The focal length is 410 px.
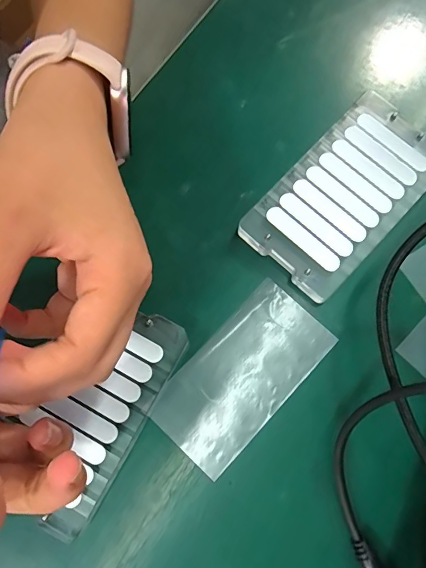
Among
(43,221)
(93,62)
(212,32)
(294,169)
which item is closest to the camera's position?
(43,221)

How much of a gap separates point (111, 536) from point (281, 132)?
255 mm

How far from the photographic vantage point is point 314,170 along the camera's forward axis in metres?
0.253

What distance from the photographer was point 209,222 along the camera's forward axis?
0.834 ft

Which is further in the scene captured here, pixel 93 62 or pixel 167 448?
pixel 167 448

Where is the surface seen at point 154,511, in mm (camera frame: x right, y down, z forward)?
(-32, 122, 217)

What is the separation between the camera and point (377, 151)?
0.830 ft

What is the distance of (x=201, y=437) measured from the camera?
22.7cm

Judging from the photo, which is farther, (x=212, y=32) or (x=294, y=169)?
(x=212, y=32)

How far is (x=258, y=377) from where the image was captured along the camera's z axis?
23.4cm

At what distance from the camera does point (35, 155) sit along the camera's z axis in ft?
0.503

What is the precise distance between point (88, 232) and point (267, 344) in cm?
12.9

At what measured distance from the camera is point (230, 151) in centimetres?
26.5

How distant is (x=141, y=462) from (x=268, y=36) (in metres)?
0.284

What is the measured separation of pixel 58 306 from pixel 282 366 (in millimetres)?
126

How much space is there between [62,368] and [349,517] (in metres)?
0.170

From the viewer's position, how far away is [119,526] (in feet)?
0.703

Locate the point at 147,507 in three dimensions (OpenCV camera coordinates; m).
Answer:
(-0.035, 0.120, 0.217)

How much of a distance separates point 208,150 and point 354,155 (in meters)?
0.090

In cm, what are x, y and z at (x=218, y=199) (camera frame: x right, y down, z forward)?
(0.4, -5.2, 25.8)

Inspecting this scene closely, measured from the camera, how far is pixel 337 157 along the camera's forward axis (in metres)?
0.254

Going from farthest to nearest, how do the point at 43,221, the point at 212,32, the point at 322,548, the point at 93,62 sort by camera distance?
1. the point at 212,32
2. the point at 322,548
3. the point at 93,62
4. the point at 43,221

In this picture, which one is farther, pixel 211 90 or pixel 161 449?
pixel 211 90
